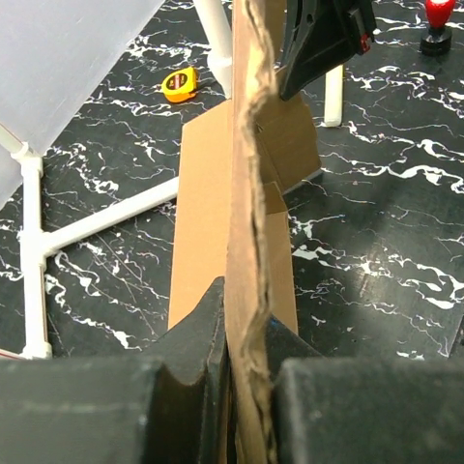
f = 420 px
Input: check: width of the yellow tape measure < 4 cm? Yes or no?
Output: no
